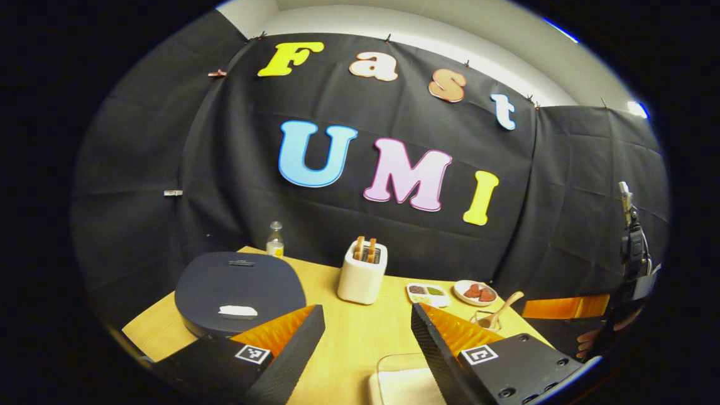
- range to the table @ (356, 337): 405 mm.
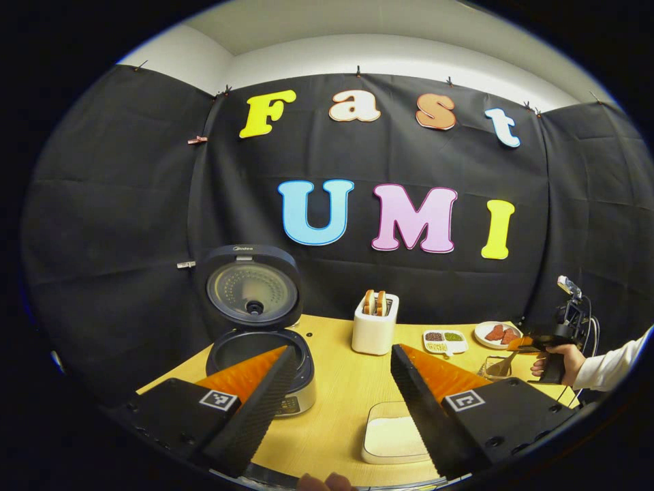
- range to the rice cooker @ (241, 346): 450 mm.
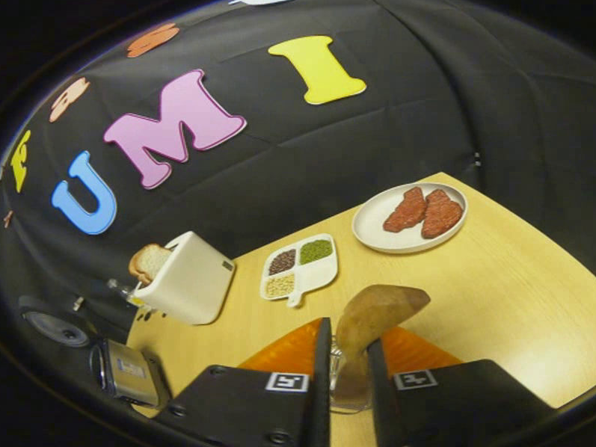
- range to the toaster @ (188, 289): 372 mm.
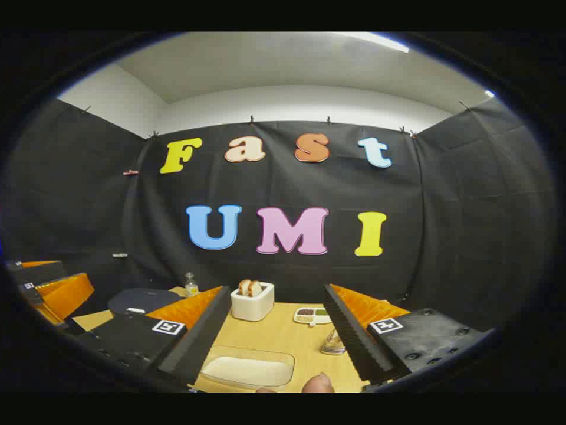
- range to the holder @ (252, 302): 587 mm.
